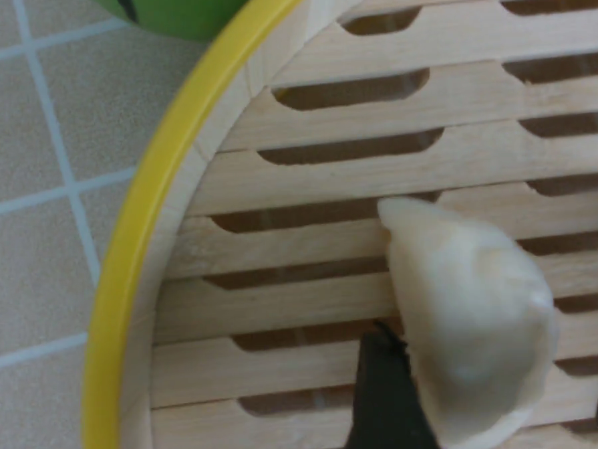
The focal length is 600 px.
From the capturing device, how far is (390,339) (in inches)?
4.38

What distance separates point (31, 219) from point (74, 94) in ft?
0.116

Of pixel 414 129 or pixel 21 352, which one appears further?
pixel 21 352

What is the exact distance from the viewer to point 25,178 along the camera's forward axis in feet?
0.520

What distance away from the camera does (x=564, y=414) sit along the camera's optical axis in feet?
0.432

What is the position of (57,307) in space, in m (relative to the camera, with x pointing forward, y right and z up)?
(0.158, -0.064, -0.022)

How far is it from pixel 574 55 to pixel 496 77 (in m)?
0.018

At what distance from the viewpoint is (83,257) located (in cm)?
15.9

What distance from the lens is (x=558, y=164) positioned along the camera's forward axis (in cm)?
13.4

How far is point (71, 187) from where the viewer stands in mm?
159

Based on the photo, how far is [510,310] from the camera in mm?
119

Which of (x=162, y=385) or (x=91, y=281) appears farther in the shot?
(x=91, y=281)

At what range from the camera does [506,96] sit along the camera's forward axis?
13.4 cm

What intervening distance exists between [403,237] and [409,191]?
0.038 feet

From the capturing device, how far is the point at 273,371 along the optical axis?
0.129 meters

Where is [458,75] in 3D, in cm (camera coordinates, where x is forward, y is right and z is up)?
(13.3, 3.4, 3.2)

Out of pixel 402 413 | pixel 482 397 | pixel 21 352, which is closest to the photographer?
pixel 402 413

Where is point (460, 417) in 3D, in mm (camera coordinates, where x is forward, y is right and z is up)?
(123, 32, -39)

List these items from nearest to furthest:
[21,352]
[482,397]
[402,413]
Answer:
[402,413] → [482,397] → [21,352]

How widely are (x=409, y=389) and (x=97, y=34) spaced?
0.410 ft

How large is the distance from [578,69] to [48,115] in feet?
0.428

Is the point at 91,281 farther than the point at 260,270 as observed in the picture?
Yes

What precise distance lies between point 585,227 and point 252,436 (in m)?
0.085
